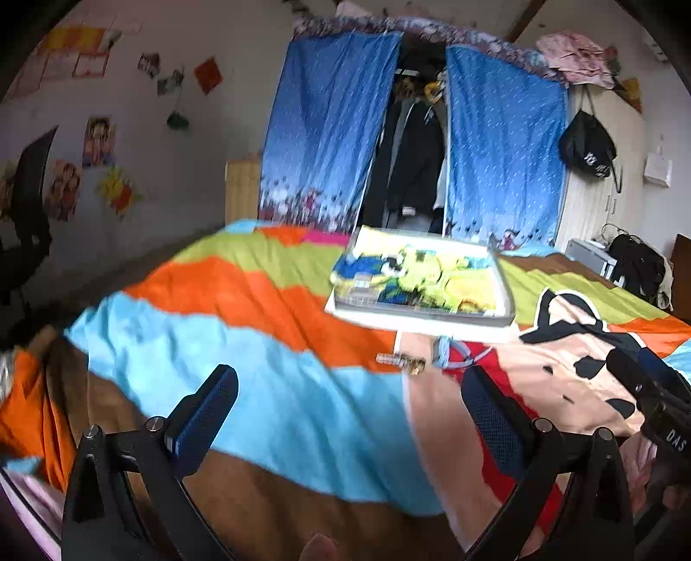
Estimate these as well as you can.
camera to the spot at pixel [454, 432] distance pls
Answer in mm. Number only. 265
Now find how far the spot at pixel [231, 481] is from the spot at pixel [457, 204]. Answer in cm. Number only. 132.3
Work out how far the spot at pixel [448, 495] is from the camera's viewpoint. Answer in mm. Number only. 193
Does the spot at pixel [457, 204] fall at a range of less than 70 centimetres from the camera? no
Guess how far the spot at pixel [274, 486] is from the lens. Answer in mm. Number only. 180
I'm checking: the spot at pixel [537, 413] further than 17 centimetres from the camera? yes
